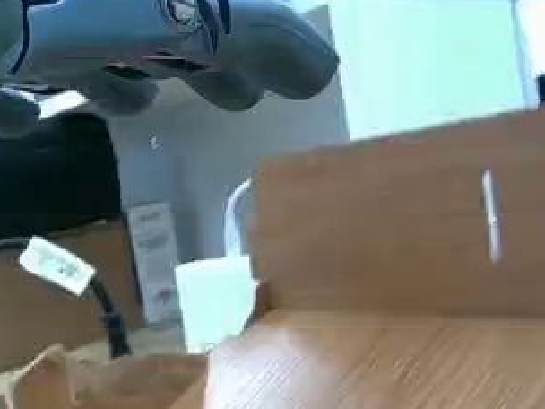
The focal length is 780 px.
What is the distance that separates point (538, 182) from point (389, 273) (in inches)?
2.39

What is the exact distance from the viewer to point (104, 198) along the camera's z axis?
782 mm

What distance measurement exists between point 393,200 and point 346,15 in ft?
0.815

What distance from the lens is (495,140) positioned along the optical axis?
9.78 inches

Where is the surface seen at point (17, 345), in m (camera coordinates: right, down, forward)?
(-0.242, 0.133, 0.704)

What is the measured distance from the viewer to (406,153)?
26.7 cm

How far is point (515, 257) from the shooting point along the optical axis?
0.255 metres

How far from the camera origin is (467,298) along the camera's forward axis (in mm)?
268

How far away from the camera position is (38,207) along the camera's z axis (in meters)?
0.721

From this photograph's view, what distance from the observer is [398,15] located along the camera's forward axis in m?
0.530

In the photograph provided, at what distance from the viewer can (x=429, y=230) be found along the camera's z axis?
27.0 cm

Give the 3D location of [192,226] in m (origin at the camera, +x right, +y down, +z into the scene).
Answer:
(-0.092, 0.026, 0.874)

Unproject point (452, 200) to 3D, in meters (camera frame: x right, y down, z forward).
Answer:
(0.055, -0.001, 0.262)

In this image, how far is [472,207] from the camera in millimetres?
259
